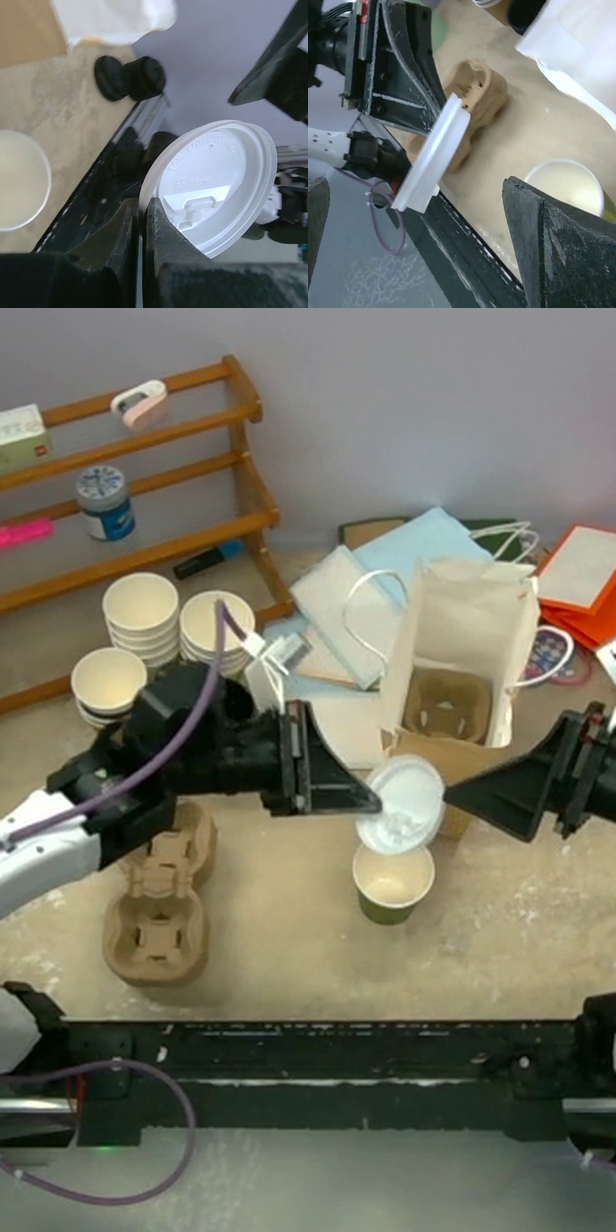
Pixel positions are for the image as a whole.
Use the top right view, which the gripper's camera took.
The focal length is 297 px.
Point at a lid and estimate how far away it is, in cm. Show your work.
Position in the image: (434, 152)
Edges: (421, 149), (449, 164)
Apparent size = sqrt((449 - 421)^2 + (164 - 149)^2) = 32 px
Real size ≈ 1.9 cm
Distance from the camera = focal length * real size / apparent size = 297 * 1.9 / 32 = 17.6 cm
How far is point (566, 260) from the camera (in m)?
0.09
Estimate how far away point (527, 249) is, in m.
0.12
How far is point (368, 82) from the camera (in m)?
0.25
